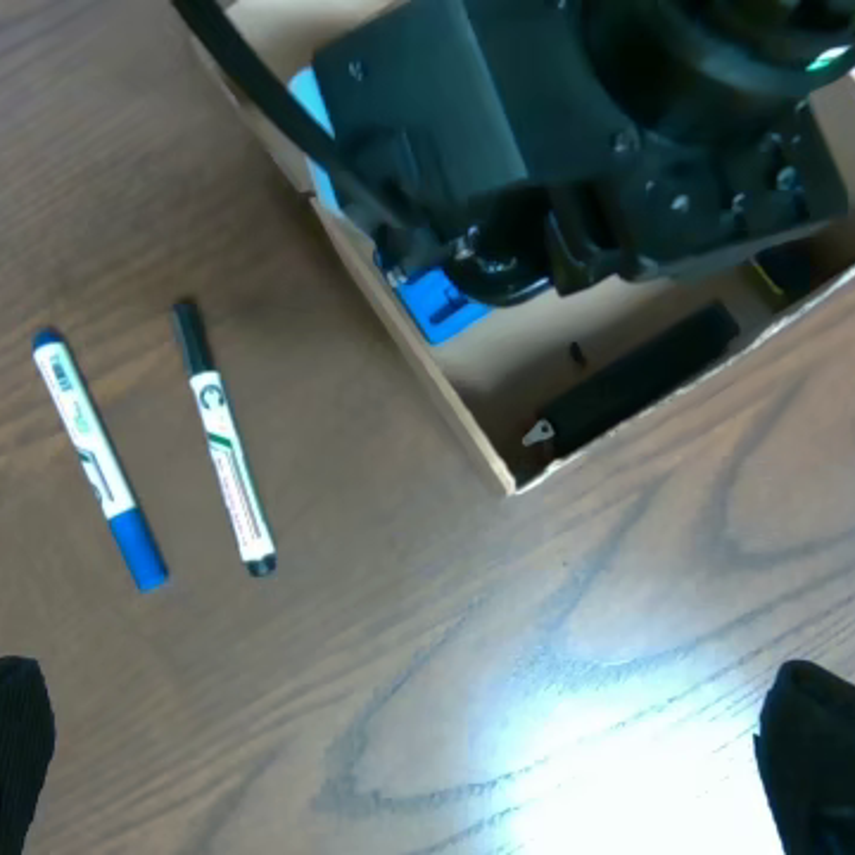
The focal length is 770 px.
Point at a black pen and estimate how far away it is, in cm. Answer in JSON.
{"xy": [226, 447], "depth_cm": 36.7}
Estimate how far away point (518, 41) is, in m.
0.18
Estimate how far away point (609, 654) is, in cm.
35.5
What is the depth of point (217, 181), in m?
0.40
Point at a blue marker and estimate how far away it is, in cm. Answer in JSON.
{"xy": [51, 355], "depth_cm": 38.0}
